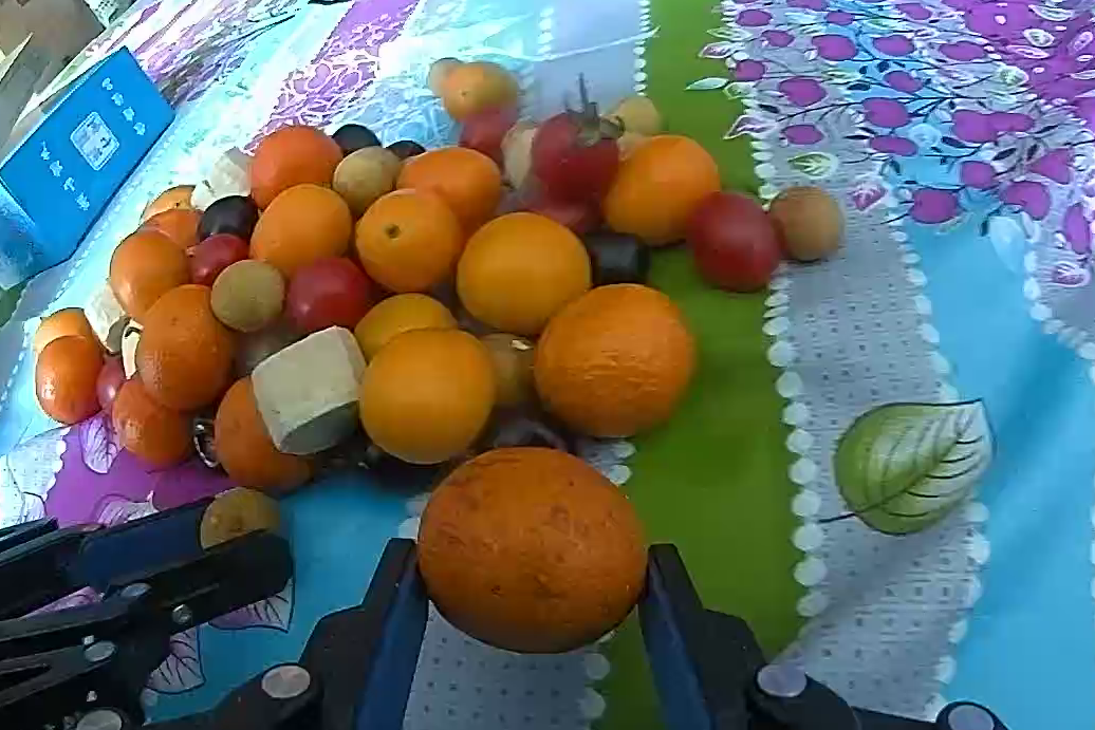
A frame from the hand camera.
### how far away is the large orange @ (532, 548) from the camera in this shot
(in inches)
~4.0 in

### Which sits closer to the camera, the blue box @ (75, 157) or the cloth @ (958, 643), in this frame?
the cloth

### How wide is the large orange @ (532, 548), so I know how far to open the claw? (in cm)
~4.0 cm

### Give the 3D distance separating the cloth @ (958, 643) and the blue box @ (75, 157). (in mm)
~521 mm

